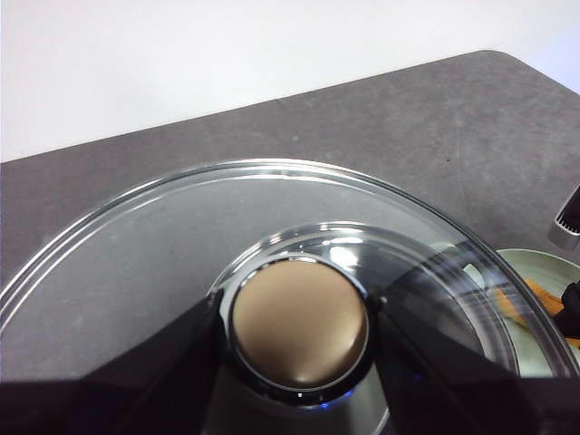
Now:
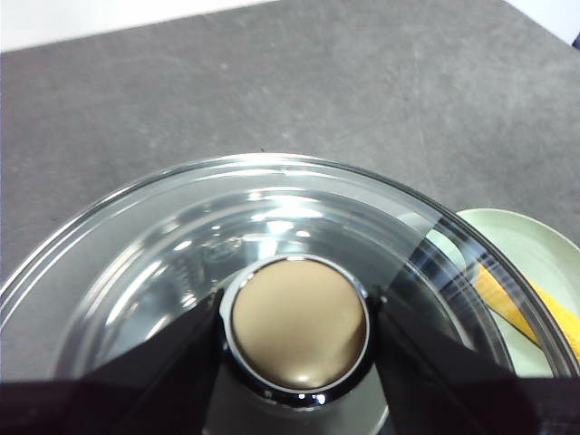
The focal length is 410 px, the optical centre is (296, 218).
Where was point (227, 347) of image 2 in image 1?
moved
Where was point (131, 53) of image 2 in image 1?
[226, 130]
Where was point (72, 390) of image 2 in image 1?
on the gripper
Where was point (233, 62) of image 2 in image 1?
[303, 134]
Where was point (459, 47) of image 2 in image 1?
[497, 115]
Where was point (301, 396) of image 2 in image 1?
moved
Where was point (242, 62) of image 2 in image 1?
[310, 135]
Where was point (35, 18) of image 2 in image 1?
[159, 107]
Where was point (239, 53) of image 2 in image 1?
[308, 128]
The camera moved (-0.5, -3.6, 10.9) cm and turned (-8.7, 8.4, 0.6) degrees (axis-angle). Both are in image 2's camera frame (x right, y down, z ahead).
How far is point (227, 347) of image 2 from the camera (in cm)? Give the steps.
Match in image 1: it moved, so can't triangulate
Estimated depth ≈ 10.2 cm
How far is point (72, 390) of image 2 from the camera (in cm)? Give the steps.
Match in image 1: it moves with the camera, so can't triangulate
Estimated depth ≈ 5.6 cm
